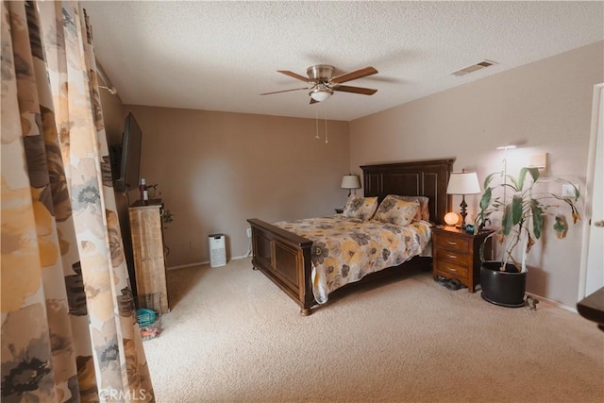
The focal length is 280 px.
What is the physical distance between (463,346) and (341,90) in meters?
2.64

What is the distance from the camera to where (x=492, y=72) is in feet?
10.4

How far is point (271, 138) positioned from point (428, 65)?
285 centimetres

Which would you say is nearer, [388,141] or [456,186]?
[456,186]

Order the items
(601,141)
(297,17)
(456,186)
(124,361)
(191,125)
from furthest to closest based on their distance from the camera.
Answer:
1. (191,125)
2. (456,186)
3. (601,141)
4. (297,17)
5. (124,361)

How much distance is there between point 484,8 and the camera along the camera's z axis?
1.92m

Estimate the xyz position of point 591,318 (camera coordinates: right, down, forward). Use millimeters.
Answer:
(998, 404, 961)

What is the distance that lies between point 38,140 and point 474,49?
3149mm

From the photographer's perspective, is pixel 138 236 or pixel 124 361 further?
pixel 138 236

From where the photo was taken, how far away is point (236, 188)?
4.79m

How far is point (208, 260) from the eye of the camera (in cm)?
466

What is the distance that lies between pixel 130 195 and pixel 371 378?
388 centimetres

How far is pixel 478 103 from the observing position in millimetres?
3400

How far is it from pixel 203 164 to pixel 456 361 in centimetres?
410

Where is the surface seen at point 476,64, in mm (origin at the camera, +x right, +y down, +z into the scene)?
(1822, -1432, 2916)

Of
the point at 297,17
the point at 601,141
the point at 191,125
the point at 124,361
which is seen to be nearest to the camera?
the point at 124,361

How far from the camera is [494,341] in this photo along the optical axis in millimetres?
2268

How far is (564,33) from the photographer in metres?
2.30

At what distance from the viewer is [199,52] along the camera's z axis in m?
2.43

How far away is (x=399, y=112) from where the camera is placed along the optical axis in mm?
4504

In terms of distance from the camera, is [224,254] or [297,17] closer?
[297,17]

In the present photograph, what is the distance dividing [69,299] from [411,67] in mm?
3260

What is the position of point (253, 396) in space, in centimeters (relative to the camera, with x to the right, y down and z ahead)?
(-31, 126, 180)
